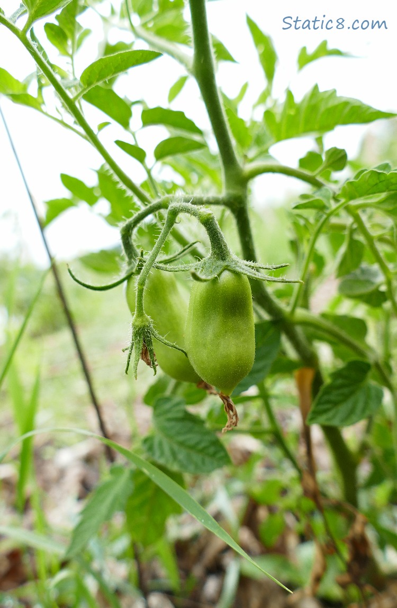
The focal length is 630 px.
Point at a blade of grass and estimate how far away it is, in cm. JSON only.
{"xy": [27, 443], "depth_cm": 37.2}
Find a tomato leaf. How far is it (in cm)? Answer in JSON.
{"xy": [100, 508], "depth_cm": 29.1}
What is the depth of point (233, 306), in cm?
21.8
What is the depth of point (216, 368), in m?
0.22
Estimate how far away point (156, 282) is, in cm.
24.6
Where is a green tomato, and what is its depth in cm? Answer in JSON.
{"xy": [222, 330], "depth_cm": 21.7}
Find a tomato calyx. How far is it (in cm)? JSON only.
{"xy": [145, 343], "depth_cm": 22.0}
